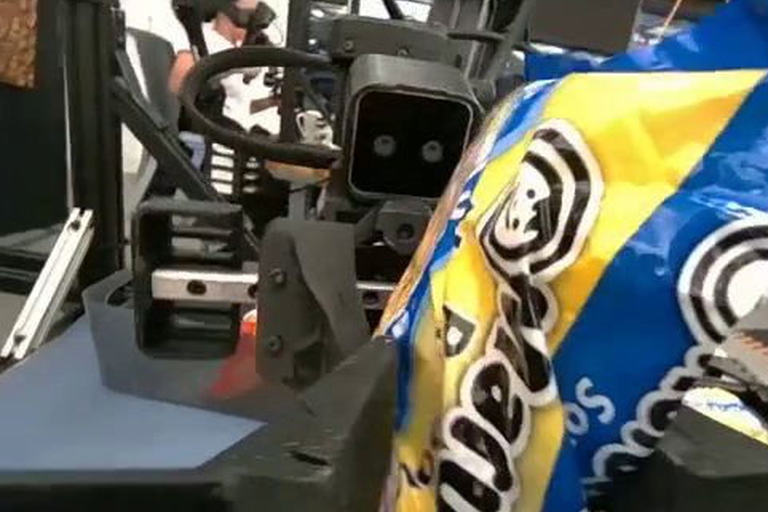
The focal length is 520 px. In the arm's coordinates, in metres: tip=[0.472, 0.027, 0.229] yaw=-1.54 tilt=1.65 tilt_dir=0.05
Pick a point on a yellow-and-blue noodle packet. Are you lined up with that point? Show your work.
Yellow-and-blue noodle packet: pixel (642, 200)
Spot straight below the gripper: (481, 360)
Error right in the picture ≈ 0.011 m
Error up in the picture ≈ -0.029 m, ignoring height (the point only appears above the landing spot because of the viewpoint)
Picture right, in the arm's axes = (cos(yaw), sin(yaw)) = (cos(-1.54), sin(-1.54)) = (0.031, -1.000)
Picture up, in the arm's axes = (-sin(yaw), cos(yaw)) = (1.000, 0.031)
Move = error right × picture right + error up × picture up = 0.011 × (0.031, -1.000) + (-0.029) × (1.000, 0.031) = (-0.029, -0.012) m
New position = tip + move = (0.472, 0.027) + (-0.029, -0.012) = (0.443, 0.015) m
Length of the move = √((-0.029)² + (-0.012)²) = 0.031 m
Lined up (within 0.02 m)? 0.031 ≥ 0.02, so no
